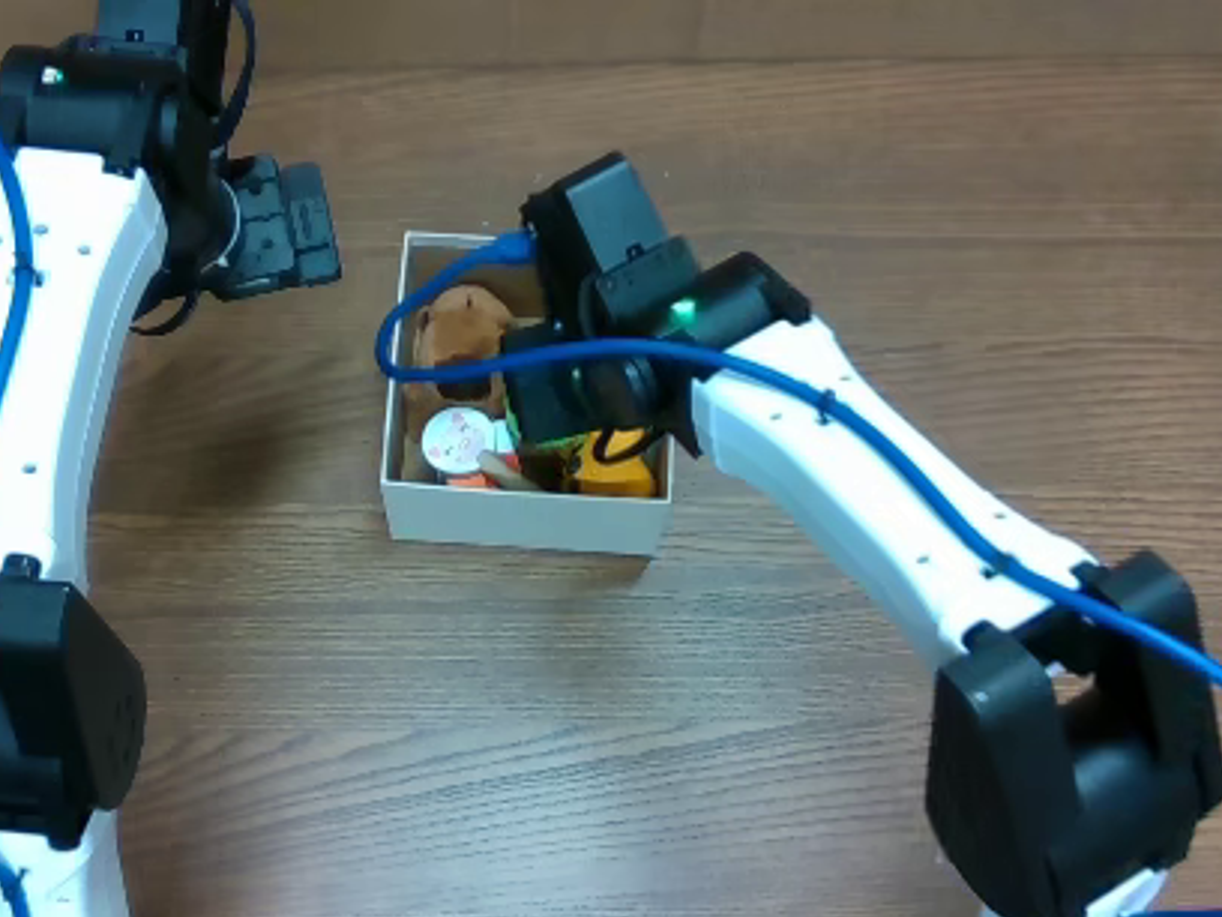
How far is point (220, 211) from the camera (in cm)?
68.0
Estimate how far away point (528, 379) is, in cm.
77.1
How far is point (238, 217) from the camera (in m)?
0.715
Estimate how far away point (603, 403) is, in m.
0.725
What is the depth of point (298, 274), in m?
0.737
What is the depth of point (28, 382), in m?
0.502
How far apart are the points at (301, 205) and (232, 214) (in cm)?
6.1
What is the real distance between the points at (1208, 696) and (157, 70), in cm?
46.9
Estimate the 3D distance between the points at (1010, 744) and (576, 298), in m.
0.322
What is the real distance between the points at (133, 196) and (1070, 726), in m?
0.413
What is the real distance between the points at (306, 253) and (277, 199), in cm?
3.4
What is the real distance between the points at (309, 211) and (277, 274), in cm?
4.5
